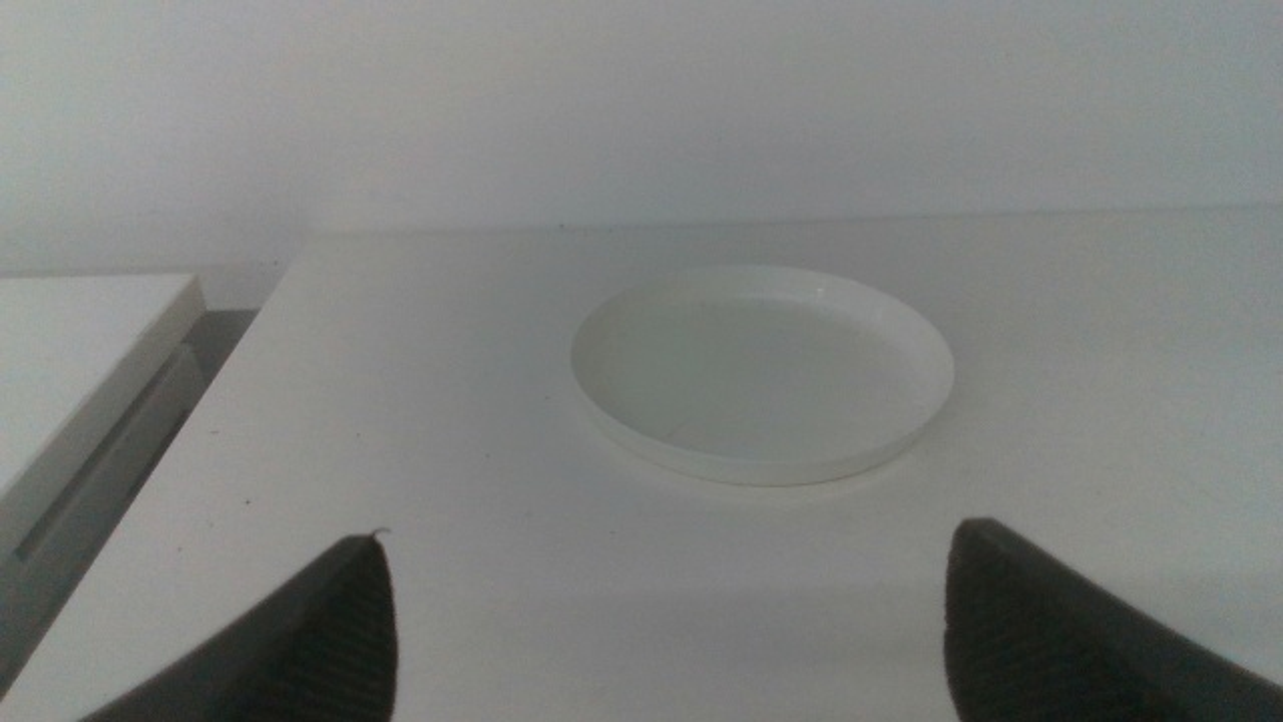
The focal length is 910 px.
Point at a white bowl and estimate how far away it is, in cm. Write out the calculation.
Position in the image: (762, 372)
Edge pixels: (574, 376), (955, 376)
Size in the image = 955 − 574 = 381 px
Real size ≈ 17.9 cm
Depth = focal length × real size / size in the image = 910 × 17.9 / 381 = 42.8 cm
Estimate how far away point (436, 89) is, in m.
0.572
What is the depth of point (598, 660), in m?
0.308
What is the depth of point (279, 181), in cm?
59.8
